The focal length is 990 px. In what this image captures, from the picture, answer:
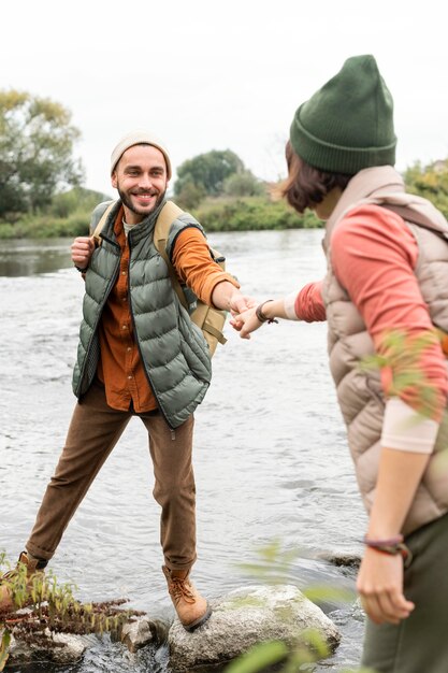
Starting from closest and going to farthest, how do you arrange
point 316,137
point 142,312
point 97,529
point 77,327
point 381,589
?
point 381,589 → point 316,137 → point 142,312 → point 97,529 → point 77,327

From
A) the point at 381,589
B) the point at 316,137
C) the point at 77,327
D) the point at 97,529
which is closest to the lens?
the point at 381,589

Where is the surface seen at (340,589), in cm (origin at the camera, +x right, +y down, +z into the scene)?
(18, 40, 158)

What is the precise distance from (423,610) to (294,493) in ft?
17.6

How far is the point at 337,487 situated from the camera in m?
7.68

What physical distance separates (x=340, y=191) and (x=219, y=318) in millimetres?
2363

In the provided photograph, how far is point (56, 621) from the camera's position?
466cm

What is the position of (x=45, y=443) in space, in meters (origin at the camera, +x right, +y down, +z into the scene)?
(-1.64, 0.98, 9.14)

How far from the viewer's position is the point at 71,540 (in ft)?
21.7

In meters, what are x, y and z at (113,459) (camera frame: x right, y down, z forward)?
(-0.96, 1.07, 8.61)

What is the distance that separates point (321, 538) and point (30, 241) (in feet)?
154

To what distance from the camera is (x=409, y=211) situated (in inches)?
86.4

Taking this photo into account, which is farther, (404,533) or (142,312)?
(142,312)

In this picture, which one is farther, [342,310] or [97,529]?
[97,529]

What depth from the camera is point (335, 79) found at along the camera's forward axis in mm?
2402

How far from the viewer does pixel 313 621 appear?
15.9 feet

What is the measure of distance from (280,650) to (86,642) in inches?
149

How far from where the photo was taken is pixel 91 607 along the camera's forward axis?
4.66 m

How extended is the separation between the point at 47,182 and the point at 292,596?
2700 inches

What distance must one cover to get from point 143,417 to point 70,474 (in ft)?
1.55

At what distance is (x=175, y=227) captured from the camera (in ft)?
14.3

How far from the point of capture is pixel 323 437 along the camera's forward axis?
9.33 metres

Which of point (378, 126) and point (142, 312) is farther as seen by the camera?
point (142, 312)
